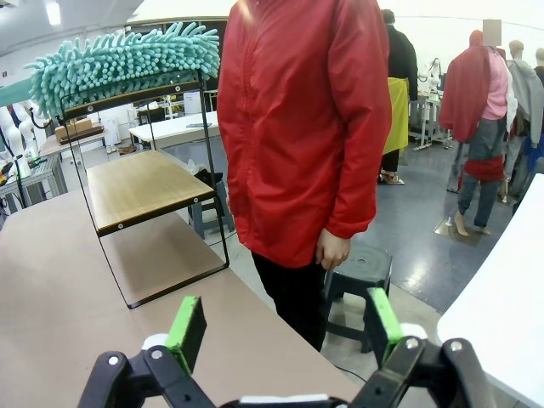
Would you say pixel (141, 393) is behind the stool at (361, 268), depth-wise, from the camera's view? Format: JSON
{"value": false}

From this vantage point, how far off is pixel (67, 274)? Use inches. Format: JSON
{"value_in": 22.4}

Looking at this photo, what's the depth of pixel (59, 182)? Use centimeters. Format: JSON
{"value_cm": 220.4}

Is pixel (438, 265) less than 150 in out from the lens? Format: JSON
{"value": true}

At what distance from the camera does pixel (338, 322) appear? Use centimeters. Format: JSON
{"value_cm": 142.7}

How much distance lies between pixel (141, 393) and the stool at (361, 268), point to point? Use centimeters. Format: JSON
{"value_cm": 122.0}

